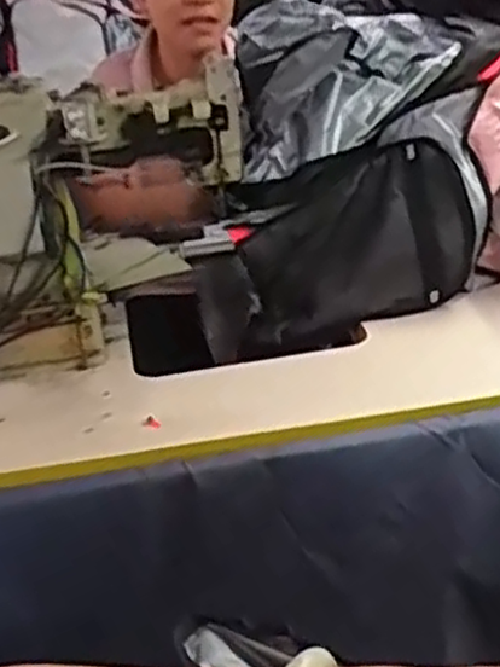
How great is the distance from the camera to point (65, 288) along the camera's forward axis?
4.322 ft

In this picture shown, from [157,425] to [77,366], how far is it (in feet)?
0.713

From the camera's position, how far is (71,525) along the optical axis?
1.140 metres

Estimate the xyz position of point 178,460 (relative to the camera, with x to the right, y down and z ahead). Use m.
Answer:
(-0.094, 0.168, 1.134)

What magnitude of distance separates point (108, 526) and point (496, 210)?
75.3 cm

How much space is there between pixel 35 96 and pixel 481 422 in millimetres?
757

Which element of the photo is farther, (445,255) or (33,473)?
(445,255)

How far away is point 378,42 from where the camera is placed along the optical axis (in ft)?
4.700

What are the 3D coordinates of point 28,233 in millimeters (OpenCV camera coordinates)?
(-316, -141, 1251)

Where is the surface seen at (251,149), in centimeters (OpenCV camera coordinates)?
(0.2, -27.8, 136.6)

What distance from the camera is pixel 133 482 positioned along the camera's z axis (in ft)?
3.716

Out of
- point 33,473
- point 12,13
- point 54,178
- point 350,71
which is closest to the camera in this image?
point 33,473

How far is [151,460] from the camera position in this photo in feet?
3.722

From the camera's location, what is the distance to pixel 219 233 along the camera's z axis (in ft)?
4.505

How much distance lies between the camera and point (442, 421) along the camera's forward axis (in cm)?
116.8

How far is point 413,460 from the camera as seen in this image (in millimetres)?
1169

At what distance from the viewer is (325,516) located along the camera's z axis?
120.5 centimetres

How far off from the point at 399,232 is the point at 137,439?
0.524 m

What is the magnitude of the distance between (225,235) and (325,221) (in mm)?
178

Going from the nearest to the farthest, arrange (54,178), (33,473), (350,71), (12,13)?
(33,473)
(54,178)
(350,71)
(12,13)

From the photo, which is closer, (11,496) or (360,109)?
(11,496)

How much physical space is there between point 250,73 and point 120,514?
639 mm

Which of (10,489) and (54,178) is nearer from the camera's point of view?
(10,489)
